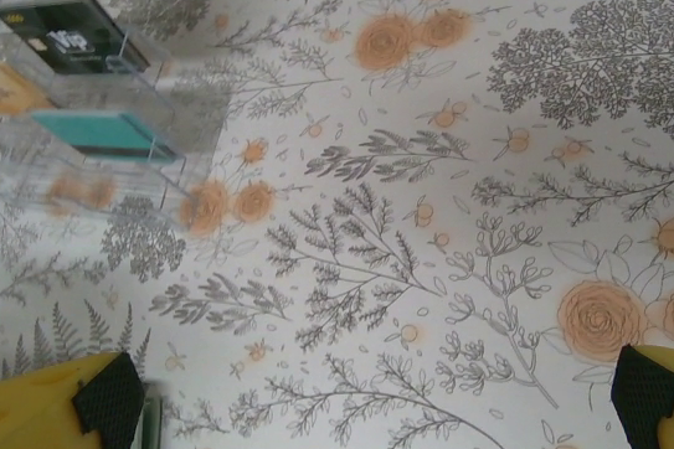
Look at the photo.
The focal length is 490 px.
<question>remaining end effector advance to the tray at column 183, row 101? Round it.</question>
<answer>About 31 cm</answer>
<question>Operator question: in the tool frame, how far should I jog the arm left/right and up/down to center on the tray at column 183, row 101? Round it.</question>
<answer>Left by 15 cm, down by 3 cm</answer>
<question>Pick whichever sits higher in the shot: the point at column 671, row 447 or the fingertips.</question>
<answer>The fingertips</answer>
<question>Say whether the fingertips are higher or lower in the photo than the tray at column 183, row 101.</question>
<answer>Lower</answer>
